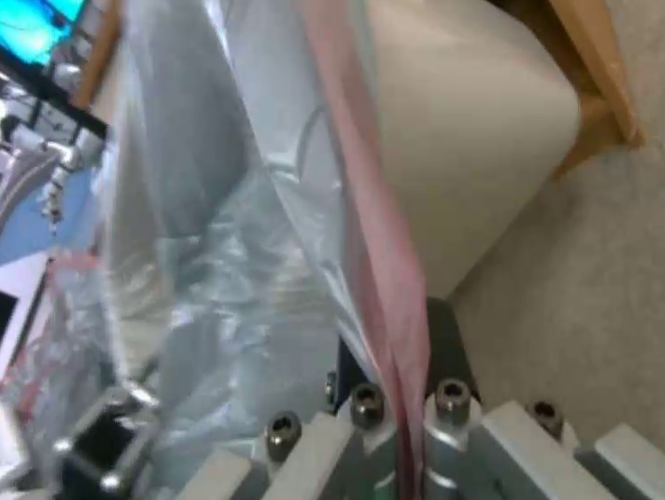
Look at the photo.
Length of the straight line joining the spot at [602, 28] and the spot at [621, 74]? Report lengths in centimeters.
4.0 centimeters

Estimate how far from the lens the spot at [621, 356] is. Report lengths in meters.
0.389 meters

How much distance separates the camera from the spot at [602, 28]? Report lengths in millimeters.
428 millimeters

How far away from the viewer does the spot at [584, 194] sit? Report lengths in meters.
0.463 meters

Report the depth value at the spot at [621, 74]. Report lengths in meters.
0.429 meters

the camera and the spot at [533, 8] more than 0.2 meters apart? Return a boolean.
true

